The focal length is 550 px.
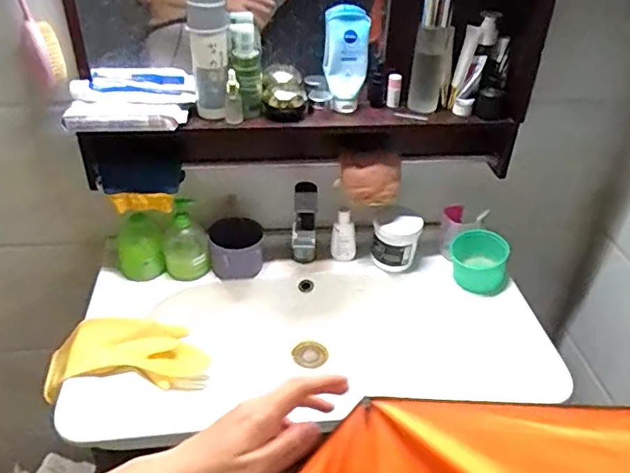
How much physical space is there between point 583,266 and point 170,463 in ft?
3.756

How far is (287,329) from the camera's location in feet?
3.555

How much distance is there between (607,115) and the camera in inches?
43.84

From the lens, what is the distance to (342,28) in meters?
0.955

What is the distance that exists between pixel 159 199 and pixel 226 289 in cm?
22.7

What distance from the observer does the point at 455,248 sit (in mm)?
1098

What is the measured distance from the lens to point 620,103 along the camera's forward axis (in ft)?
3.639

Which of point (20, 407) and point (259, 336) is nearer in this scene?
point (259, 336)

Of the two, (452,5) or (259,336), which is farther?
(259,336)

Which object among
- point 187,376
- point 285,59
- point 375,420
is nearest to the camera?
point 375,420

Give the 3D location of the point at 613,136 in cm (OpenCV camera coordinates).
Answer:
(61.2, -20.4, 113.6)

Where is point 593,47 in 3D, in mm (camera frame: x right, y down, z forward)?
(529, -359, 1051)

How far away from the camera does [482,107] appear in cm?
100.2

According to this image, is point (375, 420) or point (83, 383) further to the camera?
point (83, 383)

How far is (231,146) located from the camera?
0.987m

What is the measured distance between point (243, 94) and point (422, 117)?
33.2 centimetres

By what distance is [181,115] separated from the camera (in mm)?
931

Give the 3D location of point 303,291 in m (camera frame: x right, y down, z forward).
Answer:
(-0.022, 0.109, 1.103)

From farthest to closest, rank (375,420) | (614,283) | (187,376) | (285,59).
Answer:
(614,283) > (285,59) > (187,376) > (375,420)

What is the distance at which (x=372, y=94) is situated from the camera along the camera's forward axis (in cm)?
100.9

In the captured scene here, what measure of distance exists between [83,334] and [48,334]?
35.4 cm

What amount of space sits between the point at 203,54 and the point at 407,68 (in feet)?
1.179

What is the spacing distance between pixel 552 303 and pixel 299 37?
825 mm
